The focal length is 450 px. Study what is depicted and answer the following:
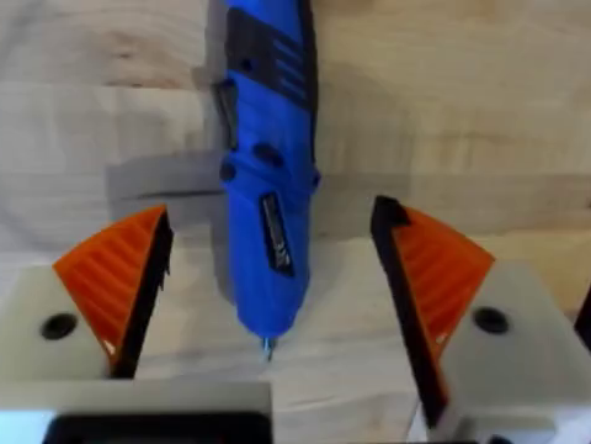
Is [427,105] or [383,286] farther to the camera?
[383,286]

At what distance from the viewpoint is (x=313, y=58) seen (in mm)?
244

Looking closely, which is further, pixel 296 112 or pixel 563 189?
pixel 563 189

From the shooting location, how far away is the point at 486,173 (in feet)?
1.121

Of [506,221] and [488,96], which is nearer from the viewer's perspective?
[488,96]

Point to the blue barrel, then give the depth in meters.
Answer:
(269, 160), 0.242 meters

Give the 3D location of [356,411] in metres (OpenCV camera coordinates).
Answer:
(0.050, 0.159, 0.384)

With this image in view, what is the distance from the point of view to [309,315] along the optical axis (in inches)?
13.22

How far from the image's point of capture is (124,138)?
0.253 metres

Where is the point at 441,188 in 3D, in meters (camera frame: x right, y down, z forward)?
(0.105, -0.025, 0.333)

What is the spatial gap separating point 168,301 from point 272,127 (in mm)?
139

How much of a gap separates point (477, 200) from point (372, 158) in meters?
0.097

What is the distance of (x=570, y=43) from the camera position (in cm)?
32.5

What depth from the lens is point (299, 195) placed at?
0.839 ft

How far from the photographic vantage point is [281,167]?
244 millimetres

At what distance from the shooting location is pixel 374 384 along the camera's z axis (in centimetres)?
38.0

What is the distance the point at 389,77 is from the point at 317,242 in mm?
119

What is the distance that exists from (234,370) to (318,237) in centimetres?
11.7
